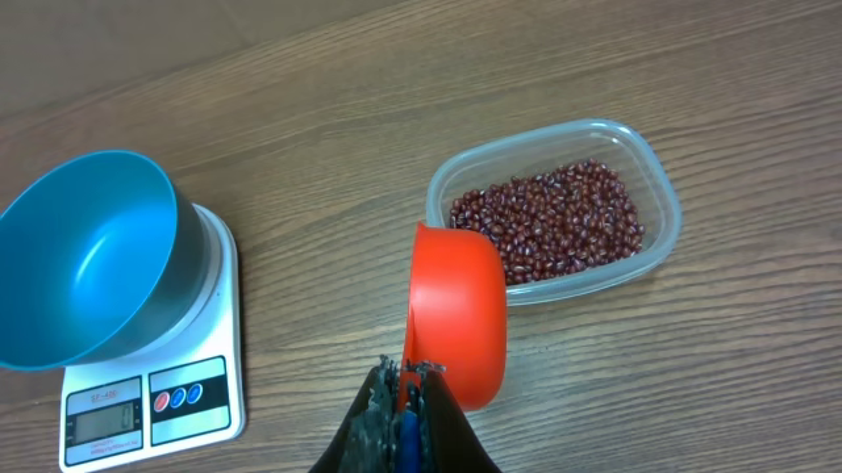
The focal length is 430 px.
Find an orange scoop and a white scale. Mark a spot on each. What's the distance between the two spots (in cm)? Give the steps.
Orange scoop: at (457, 283), depth: about 12.1 cm
White scale: at (153, 402), depth: about 33.6 cm
Offset in the image plane: about 25.1 cm
Depth offset = 33.6 - 12.1 = 21.5 cm
Straight-line distance = sqrt(offset in the image plane^2 + depth offset^2) = sqrt(25.1^2 + 21.5^2) = 33.0 cm
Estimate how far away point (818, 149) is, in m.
0.342
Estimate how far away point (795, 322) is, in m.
0.296
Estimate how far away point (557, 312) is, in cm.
32.7
